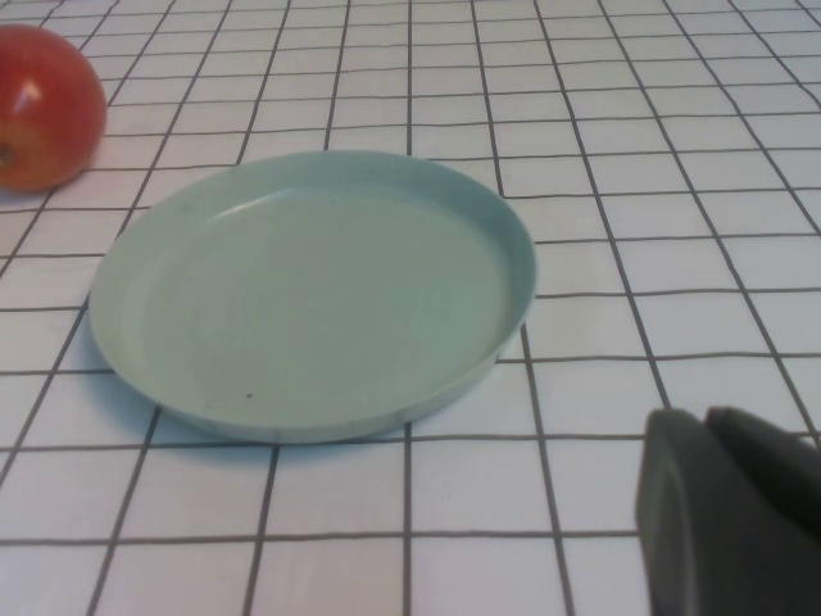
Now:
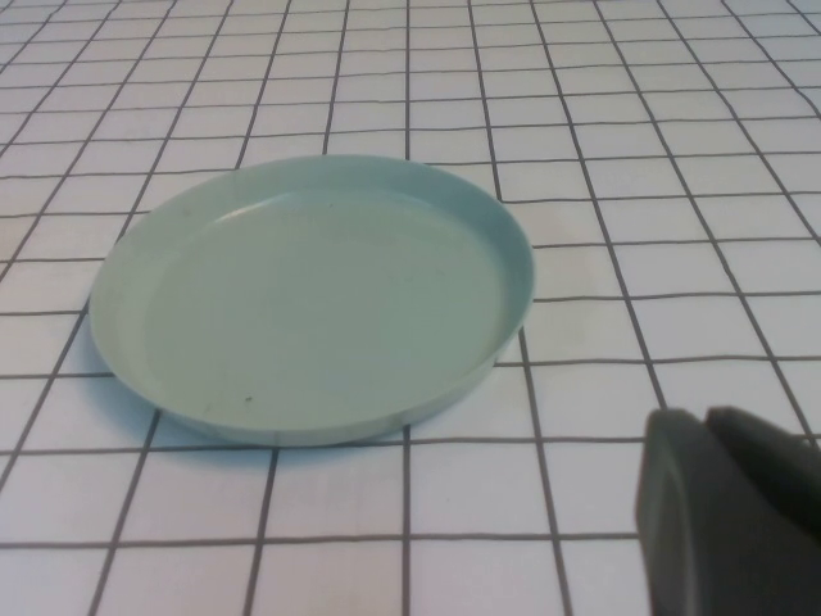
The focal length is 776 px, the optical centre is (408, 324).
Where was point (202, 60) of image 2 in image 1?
[203, 56]
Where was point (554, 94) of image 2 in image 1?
[557, 89]
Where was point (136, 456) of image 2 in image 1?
[136, 452]
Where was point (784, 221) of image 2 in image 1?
[788, 217]
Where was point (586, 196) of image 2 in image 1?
[589, 192]
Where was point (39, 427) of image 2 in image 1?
[38, 424]
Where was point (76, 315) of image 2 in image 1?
[76, 311]
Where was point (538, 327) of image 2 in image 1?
[540, 324]
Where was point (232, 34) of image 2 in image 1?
[234, 29]
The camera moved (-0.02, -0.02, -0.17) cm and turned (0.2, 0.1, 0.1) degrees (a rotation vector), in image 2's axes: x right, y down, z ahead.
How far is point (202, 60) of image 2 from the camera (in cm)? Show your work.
Match in image 1: (203, 56)
Lens distortion: small
With the camera's turn undone = (203, 56) rotated by (-0.2, -0.1, -0.1) degrees = (201, 59)
Parallax in x = 201 - 202 = -1 px, too small to triangulate
Estimated depth: about 60.1 cm
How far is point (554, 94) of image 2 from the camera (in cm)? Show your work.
Match in image 1: (557, 89)
Lens distortion: small
With the camera's turn undone = (557, 89) rotated by (-0.2, -0.1, -0.1) degrees = (555, 92)
Parallax in y = 92 - 94 = -2 px, too small to triangulate
Estimated depth: about 52.0 cm
